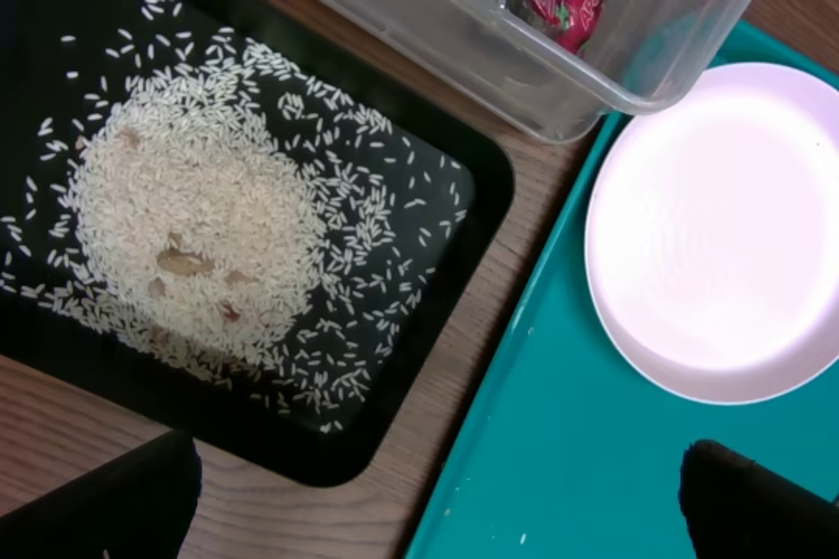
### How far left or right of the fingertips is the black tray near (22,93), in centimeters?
20 centimeters left

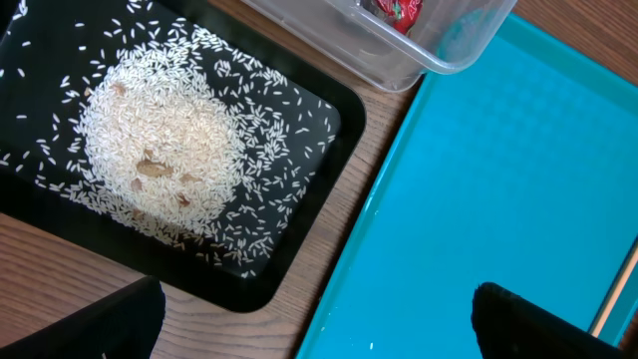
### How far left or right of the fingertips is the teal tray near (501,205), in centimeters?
17 centimeters right

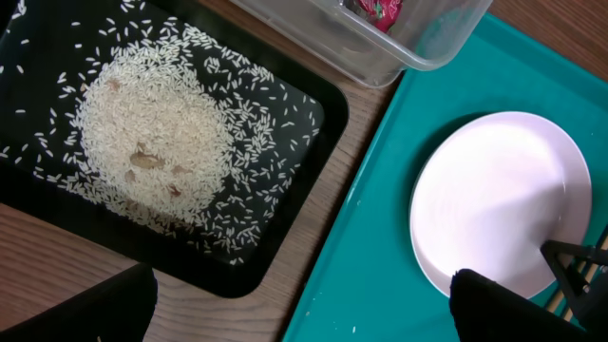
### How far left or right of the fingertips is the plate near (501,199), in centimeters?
19 centimeters right

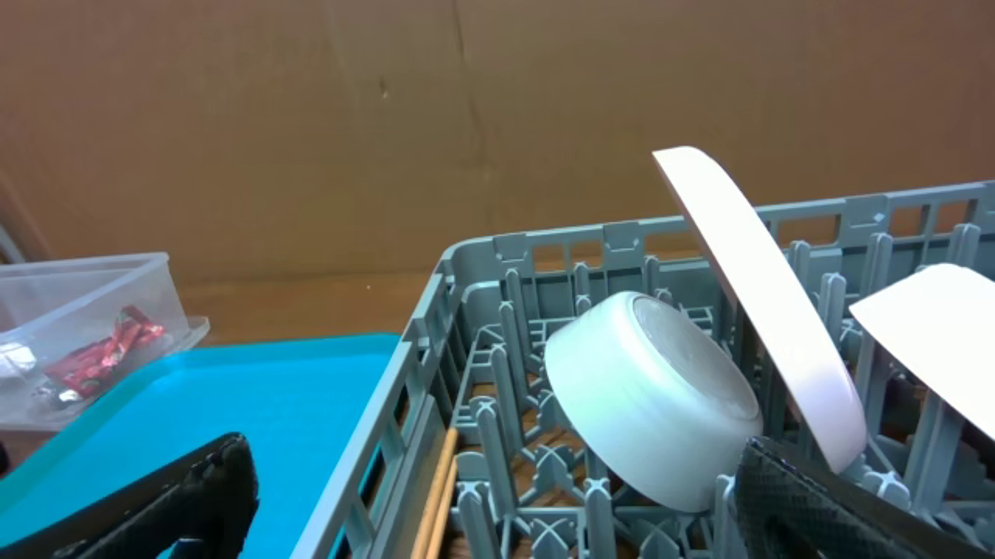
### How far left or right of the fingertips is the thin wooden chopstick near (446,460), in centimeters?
3 centimeters left

